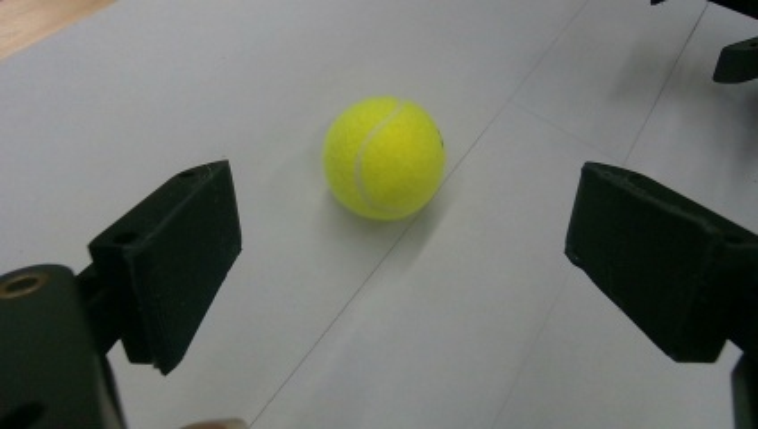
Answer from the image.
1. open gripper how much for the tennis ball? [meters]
Somewhere near 0.063 meters.
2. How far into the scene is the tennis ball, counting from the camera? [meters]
Roughly 0.184 meters from the viewpoint.
